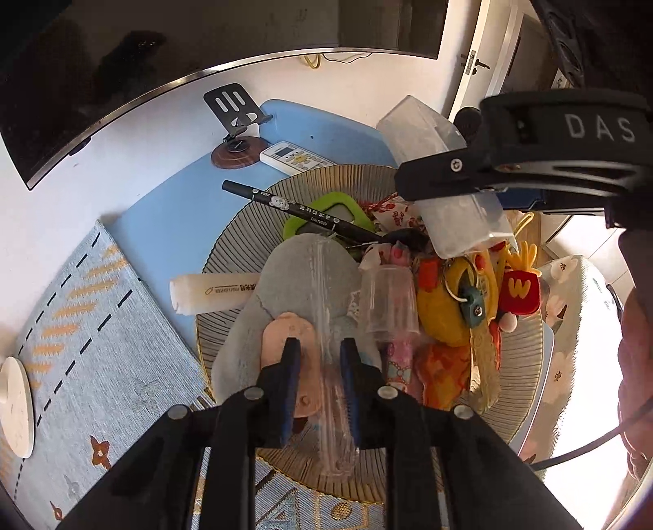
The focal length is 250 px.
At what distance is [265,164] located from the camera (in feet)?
1.088

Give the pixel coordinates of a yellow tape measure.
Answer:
[443,310]

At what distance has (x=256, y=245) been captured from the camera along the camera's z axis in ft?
0.641

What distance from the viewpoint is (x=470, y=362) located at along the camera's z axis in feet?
0.470

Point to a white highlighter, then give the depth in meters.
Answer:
(212, 294), 0.140 meters

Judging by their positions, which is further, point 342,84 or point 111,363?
point 342,84

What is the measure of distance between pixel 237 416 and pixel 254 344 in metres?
0.070

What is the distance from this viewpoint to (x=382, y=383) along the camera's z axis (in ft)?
0.280

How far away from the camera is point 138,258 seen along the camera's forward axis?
241 mm

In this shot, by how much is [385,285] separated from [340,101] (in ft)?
1.907

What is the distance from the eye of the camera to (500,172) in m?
0.066

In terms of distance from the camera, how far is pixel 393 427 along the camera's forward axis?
2.46 inches

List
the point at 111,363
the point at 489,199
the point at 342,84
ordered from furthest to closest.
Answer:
the point at 342,84 → the point at 111,363 → the point at 489,199

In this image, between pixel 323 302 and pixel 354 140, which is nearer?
pixel 323 302

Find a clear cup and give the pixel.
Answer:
(390,302)

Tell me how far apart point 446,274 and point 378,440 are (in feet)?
0.334

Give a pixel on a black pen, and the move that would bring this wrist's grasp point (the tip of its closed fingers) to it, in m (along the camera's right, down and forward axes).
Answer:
(302,210), offset (-0.013, -0.088, 0.054)

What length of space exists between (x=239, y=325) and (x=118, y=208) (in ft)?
1.004

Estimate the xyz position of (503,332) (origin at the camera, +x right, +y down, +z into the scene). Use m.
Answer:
(0.151, 0.042, 0.164)

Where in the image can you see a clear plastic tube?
[329,326]

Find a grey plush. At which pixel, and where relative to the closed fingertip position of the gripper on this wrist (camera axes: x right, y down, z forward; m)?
(294, 269), offset (-0.016, -0.042, 0.024)

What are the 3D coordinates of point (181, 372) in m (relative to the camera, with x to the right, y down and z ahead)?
(-0.122, 0.080, 0.186)

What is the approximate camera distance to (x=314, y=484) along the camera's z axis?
9.8 centimetres
